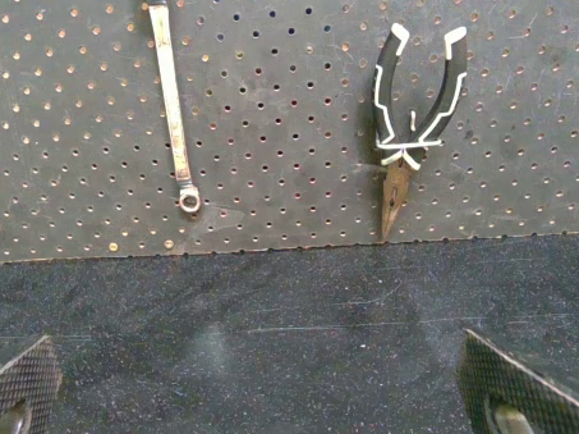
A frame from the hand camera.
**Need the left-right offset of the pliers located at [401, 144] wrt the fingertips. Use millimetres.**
It comes to 100 millimetres right.

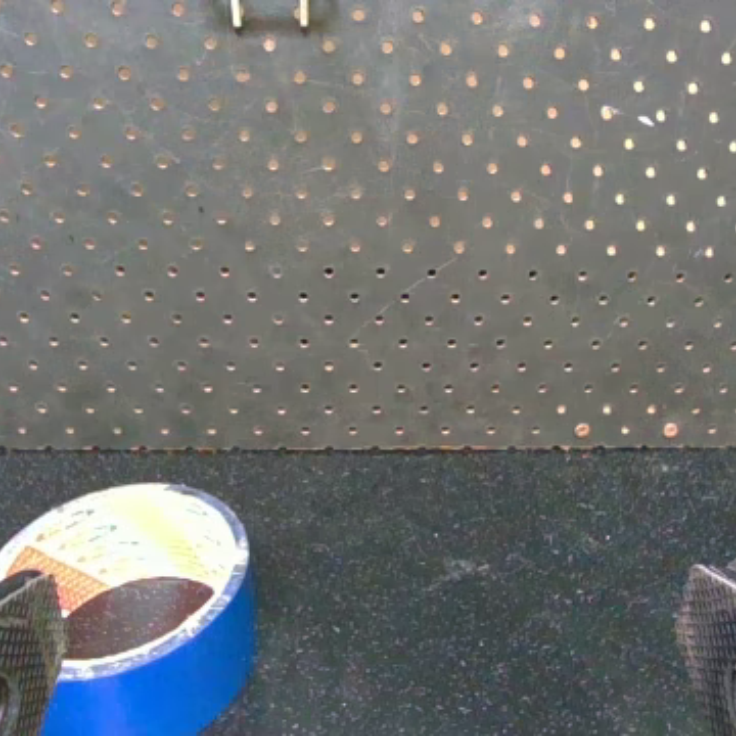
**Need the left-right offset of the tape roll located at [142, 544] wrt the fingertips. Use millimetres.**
It comes to 100 millimetres left.

